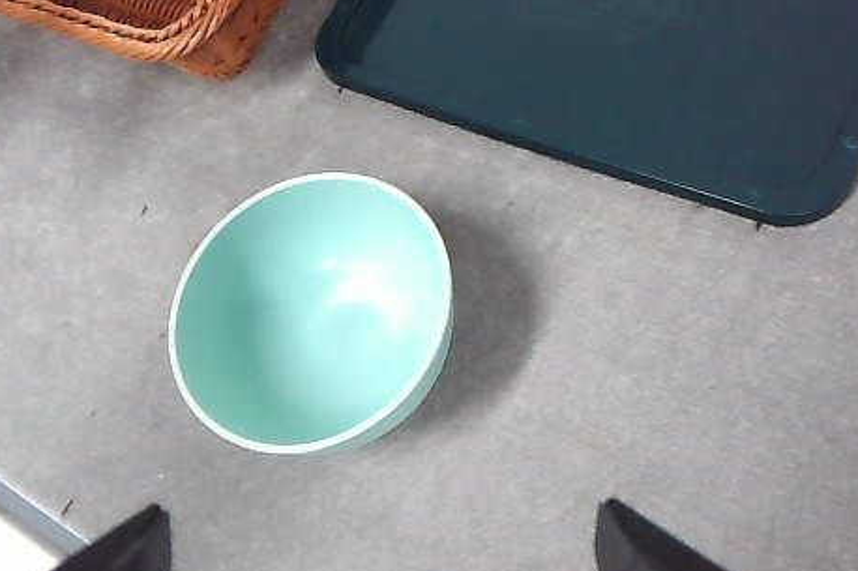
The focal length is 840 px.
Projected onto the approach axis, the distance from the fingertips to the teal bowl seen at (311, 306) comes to 10.4 inches.
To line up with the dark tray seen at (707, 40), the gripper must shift right.
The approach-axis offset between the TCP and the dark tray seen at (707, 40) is 11.5 inches.
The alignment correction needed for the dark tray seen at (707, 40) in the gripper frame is 5.7 inches right and 2.2 inches up.
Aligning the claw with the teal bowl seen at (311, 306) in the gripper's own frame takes 1.3 inches left and 2.4 inches down.
